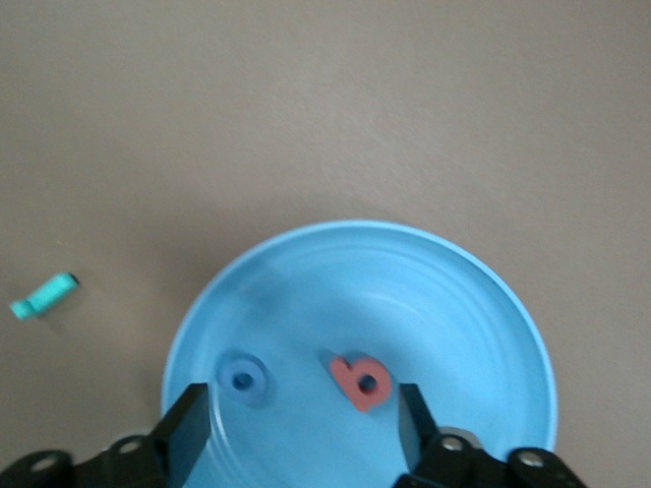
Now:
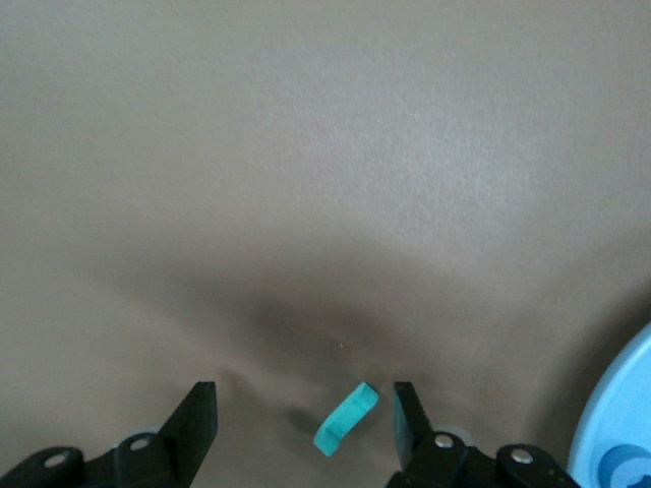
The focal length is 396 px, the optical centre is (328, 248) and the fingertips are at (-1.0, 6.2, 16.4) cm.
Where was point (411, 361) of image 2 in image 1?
[113, 263]
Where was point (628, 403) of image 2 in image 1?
[236, 315]
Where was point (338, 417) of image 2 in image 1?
[37, 294]
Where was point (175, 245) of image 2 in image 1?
out of view
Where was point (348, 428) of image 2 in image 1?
[44, 303]
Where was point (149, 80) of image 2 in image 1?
out of view
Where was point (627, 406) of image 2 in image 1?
[236, 317]
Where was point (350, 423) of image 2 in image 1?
[46, 299]
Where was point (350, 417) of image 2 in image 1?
[46, 294]
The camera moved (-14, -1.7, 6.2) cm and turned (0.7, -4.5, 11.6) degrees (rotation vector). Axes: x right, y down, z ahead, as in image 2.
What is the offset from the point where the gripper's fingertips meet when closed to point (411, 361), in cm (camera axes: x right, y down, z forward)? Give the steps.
Same point in image 1: (113, 263)
Lens distortion: small
With the camera's turn undone = (113, 263) rotated by (-0.7, 4.5, -11.6) degrees = (159, 305)
Shift in x = 159 - 411 = -252 px
Pixels from centre = 159 - 328 = -169 px
Depth = (focal length · move right - pixels from centre · move ahead) / shift = (396 · (-14) - (-169) · 6.2) / (-252) = (-5544 - (-1047.8)) / (-252) = -4496.2 / (-252) = 17.8 cm
Right of the camera = (x - centre x) · depth / focal length = (411 - 328) · 17.8 / 396 = 3.7 cm
Down from the camera = (y - centre y) · depth / focal length = (361 - 248) · 17.8 / 396 = 5.1 cm
From the fingertips = (right, down, depth) - fingertips = (3.7, 5.1, 17.8) - (-1.0, 6.2, 16.4) = (4.7, -1.1, 1.4) cm
Between the fingers? maybe
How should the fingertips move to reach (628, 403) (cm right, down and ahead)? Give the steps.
Same point in image 1: (236, 315)
Lens distortion: small
With the camera's turn undone = (236, 315) rotated by (-0.7, 4.5, -11.6) degrees = (283, 333)
Shift in x = 283 - 628 = -345 px
Pixels from centre = 283 - 328 = -45 px
Depth = (focal length · move right - pixels from centre · move ahead) / shift = (396 · (-14) - (-45) · 6.2) / (-345) = (-5544 - (-279)) / (-345) = -5265 / (-345) = 15.3 cm
Right of the camera = (x - centre x) · depth / focal length = (628 - 328) · 15.3 / 396 = 11.6 cm
Down from the camera = (y - centre y) · depth / focal length = (403 - 248) · 15.3 / 396 = 6.0 cm
From the fingertips = (right, down, depth) - fingertips = (11.6, 6.0, 15.3) - (-1.0, 6.2, 16.4) = (12.6, -0.2, -1.1) cm
Between the fingers? no
